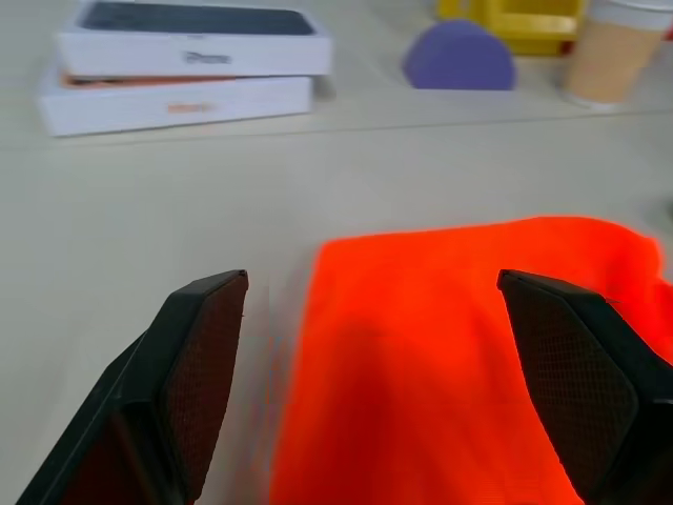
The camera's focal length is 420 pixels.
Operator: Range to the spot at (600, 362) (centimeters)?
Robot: Roughly 6.5cm.
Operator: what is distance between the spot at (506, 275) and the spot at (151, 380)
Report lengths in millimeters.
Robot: Roughly 82mm.
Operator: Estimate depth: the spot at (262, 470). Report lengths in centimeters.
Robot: Roughly 13.0cm.
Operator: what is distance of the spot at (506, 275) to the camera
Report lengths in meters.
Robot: Roughly 0.103m.
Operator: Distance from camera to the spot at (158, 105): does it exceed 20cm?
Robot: Yes.
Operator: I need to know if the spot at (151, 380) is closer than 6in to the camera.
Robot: Yes.
